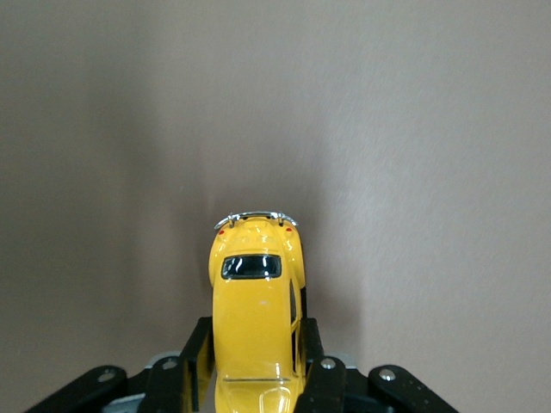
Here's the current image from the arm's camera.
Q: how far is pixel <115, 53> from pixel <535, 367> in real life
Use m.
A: 0.273
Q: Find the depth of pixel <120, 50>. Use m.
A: 0.175
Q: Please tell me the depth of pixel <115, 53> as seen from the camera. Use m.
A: 0.175
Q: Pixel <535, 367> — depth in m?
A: 0.171
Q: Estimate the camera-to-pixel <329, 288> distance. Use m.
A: 0.175
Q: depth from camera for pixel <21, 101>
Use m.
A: 0.178
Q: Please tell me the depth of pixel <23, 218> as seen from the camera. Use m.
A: 0.181
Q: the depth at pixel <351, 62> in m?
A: 0.170
